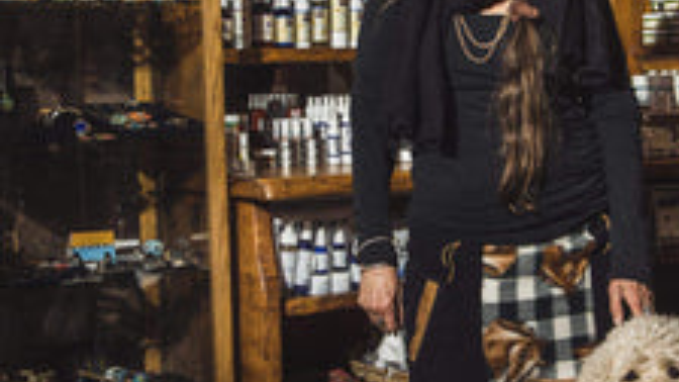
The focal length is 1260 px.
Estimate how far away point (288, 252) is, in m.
3.074
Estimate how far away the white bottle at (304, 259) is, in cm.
308.4
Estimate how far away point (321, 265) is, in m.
3.084
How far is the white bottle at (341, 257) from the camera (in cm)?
311.5
